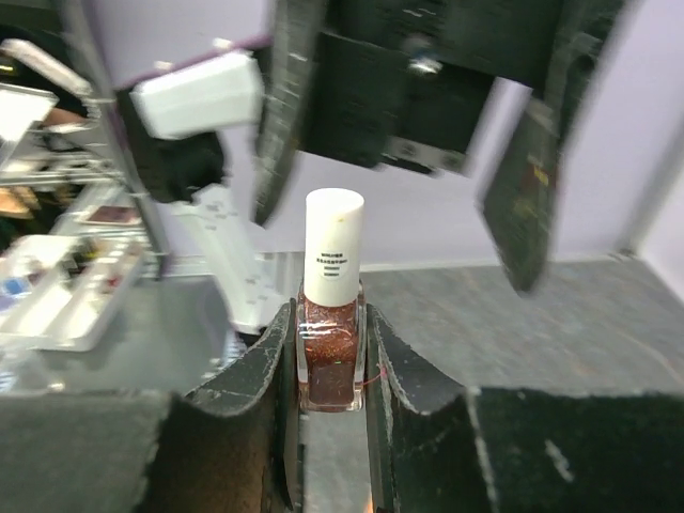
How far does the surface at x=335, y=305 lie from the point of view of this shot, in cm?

11.7

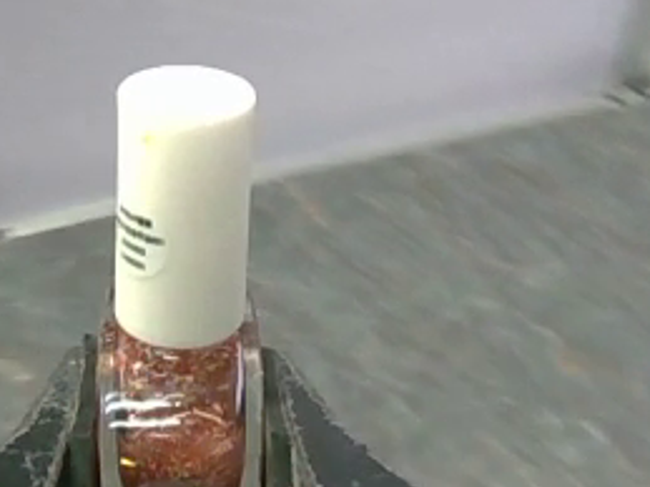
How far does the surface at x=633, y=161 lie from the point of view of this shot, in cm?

89.7

